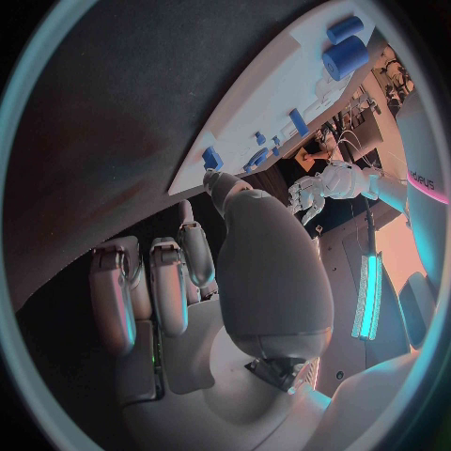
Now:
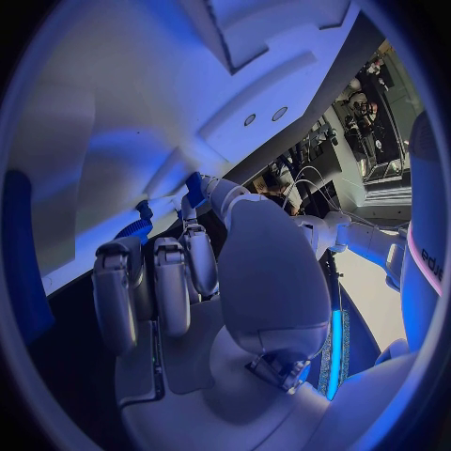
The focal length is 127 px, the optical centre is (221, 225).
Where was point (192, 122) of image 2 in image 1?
[304, 110]
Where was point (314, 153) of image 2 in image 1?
[356, 121]
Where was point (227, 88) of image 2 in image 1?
[314, 101]
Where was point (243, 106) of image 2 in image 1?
[317, 106]
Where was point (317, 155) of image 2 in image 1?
[359, 123]
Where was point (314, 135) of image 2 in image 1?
[355, 103]
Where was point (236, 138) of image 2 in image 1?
[311, 115]
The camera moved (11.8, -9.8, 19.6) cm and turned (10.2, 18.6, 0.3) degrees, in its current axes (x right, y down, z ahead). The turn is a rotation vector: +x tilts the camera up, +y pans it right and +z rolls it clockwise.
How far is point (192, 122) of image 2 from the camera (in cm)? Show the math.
In image 1: (304, 110)
Lens distortion: too large to triangulate
Depth ≈ 7.4 cm
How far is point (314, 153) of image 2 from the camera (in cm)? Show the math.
In image 1: (356, 121)
Lens distortion: too large to triangulate
Depth ≈ 105.6 cm
